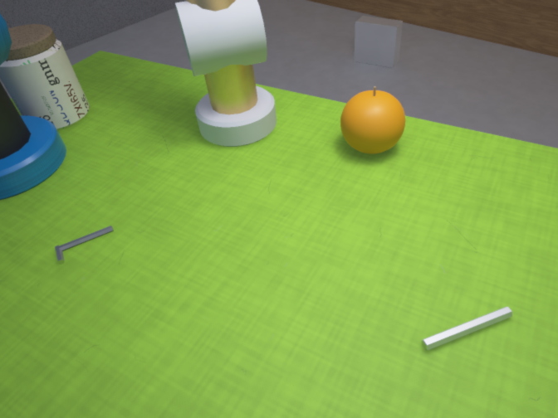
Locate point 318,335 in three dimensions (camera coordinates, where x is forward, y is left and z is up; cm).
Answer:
(33.3, -3.1, -9.9)

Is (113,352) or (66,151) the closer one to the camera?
(113,352)

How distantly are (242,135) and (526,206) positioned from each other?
315 mm

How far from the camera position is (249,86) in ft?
1.650

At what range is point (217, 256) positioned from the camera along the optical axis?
1.318 feet

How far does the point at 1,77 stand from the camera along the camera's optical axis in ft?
1.771

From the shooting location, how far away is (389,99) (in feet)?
1.488

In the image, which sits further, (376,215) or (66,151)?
(66,151)

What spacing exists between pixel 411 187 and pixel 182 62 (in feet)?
7.934

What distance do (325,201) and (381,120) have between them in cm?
10.4

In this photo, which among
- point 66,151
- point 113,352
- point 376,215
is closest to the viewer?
point 113,352

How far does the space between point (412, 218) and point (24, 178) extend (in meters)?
0.421

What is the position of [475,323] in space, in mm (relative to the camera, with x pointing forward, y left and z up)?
(318, -149, -87)

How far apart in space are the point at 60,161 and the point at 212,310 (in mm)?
300

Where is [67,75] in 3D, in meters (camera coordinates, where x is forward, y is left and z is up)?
(0.564, 0.272, 0.173)

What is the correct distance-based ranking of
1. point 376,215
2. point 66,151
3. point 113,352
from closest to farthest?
point 113,352 < point 376,215 < point 66,151

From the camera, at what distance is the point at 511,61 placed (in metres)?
2.255

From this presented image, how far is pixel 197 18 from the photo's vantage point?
0.436 metres

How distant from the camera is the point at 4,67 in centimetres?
52.2

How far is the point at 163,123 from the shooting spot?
57.9 centimetres

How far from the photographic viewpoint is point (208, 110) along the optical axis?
52.6 centimetres

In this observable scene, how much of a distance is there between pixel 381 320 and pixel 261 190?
7.66 inches
